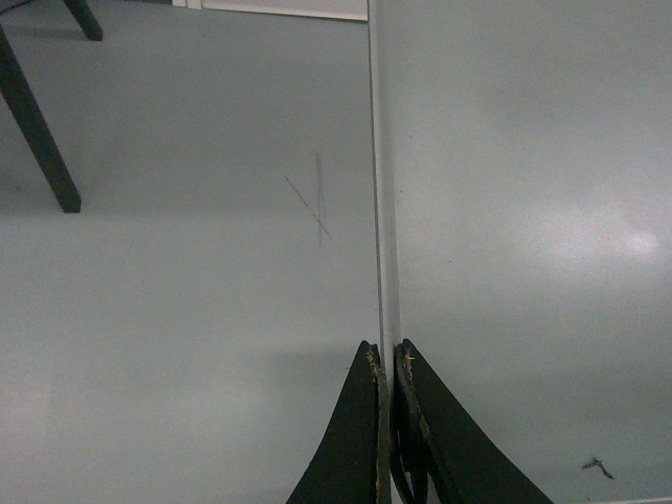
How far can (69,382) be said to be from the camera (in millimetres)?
836

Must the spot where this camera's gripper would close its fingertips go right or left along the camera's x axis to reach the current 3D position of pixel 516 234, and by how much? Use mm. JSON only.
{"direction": "right", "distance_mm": 37}

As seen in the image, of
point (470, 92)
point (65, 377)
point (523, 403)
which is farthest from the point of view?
point (65, 377)

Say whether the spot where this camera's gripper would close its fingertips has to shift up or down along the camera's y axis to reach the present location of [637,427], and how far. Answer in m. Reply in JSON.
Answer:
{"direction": "down", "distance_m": 0.024}

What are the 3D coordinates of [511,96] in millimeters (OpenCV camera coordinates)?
(50, -50, 130)

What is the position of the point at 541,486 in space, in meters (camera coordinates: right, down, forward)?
(0.046, 0.055, 0.101)

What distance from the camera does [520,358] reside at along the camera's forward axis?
107 mm

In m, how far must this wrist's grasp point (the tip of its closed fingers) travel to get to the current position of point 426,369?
0.017

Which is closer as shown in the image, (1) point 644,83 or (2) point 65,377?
(1) point 644,83

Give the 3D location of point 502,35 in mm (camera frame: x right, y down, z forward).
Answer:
(50, -73, 137)

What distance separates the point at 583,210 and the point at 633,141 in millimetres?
35

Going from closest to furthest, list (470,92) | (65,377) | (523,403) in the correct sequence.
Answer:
(523,403) → (470,92) → (65,377)

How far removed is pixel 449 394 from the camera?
0.259 ft

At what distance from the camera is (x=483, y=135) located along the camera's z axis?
0.124 meters

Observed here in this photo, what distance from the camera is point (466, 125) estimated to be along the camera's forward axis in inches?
4.90

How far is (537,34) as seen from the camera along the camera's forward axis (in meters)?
0.139

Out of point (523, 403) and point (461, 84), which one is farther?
point (461, 84)

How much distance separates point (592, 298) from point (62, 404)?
97.1 cm

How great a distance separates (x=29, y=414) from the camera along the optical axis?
2.676 feet

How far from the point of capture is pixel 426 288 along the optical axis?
4.62 inches

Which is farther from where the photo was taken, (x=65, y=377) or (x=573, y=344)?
(x=65, y=377)

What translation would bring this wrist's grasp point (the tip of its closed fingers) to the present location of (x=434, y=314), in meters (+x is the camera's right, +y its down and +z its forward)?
(0.014, -0.008, 0.014)

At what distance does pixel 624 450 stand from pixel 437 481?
2.90 inches

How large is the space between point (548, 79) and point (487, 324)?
83 millimetres

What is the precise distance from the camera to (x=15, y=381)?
2.739 ft

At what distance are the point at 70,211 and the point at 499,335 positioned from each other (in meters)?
1.161

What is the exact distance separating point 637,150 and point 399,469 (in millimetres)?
122
